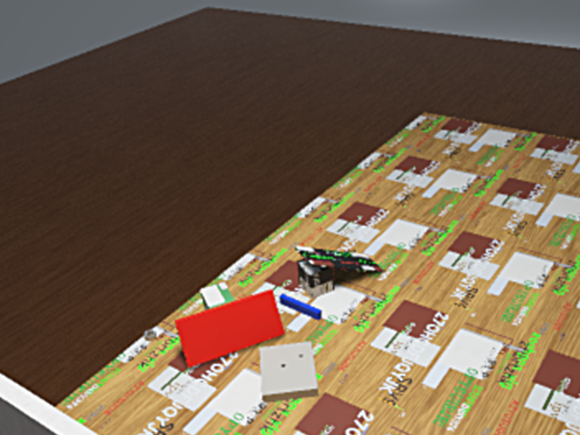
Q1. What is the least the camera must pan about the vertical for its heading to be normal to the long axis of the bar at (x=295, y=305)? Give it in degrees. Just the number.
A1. 38

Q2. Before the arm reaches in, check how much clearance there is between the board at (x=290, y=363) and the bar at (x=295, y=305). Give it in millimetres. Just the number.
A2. 73

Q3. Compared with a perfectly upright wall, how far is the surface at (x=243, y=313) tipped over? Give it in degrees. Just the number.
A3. 28

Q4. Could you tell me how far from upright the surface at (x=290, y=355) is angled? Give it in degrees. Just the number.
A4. 90

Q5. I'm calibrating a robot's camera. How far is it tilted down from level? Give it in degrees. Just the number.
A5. 31

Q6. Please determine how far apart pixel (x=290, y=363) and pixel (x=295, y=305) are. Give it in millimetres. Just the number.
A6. 153

